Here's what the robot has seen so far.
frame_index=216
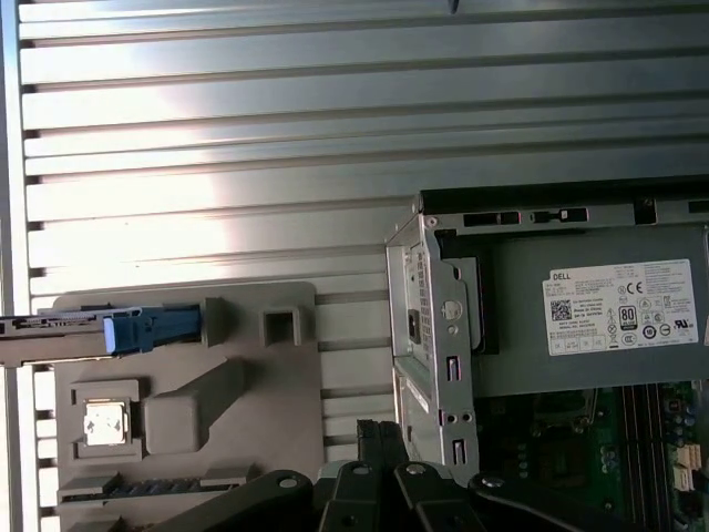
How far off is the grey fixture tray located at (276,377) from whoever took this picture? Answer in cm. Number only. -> 36.4
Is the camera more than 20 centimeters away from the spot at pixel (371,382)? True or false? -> true
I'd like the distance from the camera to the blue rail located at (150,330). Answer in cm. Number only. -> 24.1
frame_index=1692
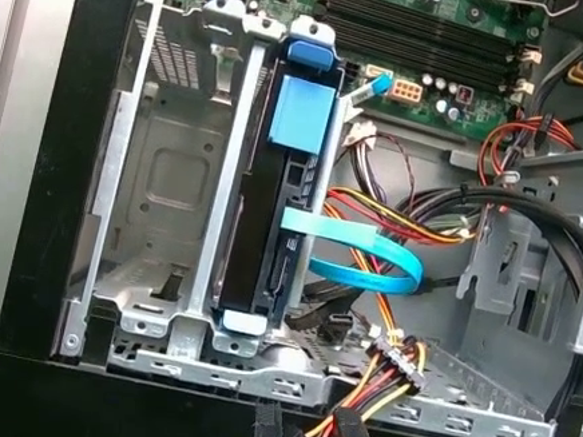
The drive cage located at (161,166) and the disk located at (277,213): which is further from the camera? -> drive cage
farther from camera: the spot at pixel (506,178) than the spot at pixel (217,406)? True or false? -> true
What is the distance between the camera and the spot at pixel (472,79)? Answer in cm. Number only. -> 35.2
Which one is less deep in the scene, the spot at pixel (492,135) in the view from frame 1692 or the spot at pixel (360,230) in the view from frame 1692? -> spot at pixel (360,230) in the view from frame 1692
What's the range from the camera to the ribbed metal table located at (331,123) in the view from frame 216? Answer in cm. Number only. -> 38.0
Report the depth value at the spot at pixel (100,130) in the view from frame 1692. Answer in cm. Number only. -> 17.6
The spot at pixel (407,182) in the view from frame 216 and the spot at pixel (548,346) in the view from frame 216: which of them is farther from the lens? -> spot at pixel (407,182) in the view from frame 216
